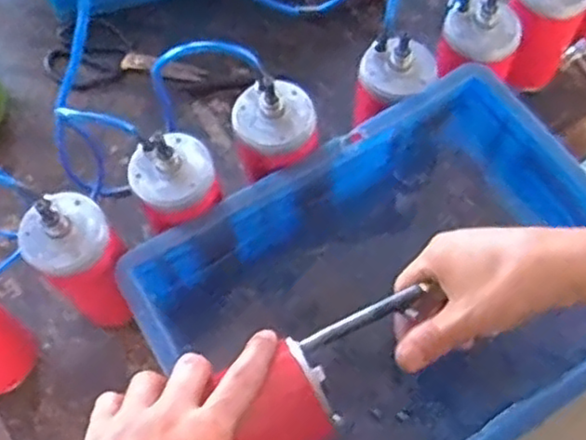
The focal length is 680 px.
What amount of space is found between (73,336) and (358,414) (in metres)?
0.308

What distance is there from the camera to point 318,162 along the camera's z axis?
628 millimetres

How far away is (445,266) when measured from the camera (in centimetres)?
48.6

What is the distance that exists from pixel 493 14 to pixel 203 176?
0.334 metres

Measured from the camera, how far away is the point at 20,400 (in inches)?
26.60

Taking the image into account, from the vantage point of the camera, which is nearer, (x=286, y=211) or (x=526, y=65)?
(x=286, y=211)

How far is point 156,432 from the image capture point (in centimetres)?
41.5

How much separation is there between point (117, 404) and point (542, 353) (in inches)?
14.88

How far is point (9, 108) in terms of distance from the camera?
2.645 ft

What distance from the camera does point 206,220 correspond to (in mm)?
607

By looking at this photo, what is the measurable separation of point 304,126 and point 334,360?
0.210 metres

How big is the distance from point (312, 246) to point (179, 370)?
226mm

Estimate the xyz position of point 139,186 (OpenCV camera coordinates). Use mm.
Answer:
(-133, -29, 582)

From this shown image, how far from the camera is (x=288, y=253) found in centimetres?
64.3

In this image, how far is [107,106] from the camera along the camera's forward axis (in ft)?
2.687

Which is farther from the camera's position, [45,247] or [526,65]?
[526,65]

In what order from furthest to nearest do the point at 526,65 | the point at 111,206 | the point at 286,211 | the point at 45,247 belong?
1. the point at 526,65
2. the point at 111,206
3. the point at 286,211
4. the point at 45,247

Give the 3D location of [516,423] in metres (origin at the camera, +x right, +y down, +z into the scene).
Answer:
(0.172, 0.157, 0.522)

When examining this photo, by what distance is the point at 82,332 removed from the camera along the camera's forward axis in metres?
0.692

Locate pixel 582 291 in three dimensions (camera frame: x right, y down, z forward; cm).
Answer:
(18.9, 4.7, 44.4)

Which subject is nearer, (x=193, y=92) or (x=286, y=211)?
(x=286, y=211)

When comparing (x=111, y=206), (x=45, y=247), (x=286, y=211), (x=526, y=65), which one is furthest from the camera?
(x=526, y=65)

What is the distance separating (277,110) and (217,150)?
0.199m
